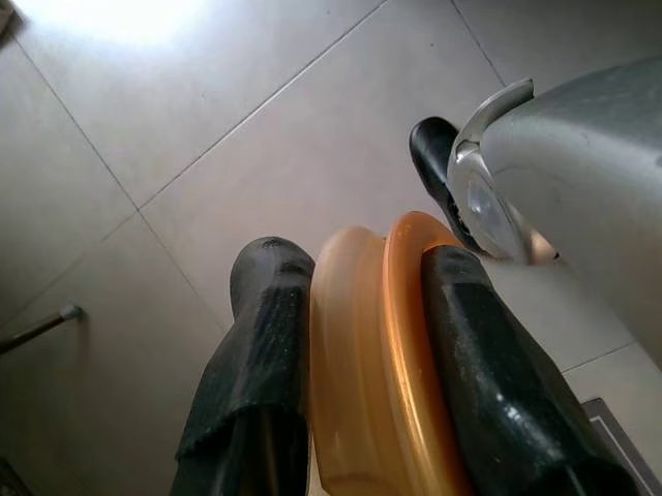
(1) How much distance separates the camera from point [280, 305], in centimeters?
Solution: The camera is 6.9cm from point [280, 305].
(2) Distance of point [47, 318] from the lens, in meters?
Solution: Approximately 0.784m.
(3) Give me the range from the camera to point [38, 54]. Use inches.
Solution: About 26.7in.
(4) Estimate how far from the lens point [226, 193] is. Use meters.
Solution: Point [226, 193] sits about 0.658m away.
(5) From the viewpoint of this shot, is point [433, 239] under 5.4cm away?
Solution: Nope
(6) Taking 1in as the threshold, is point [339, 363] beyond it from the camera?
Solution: Yep
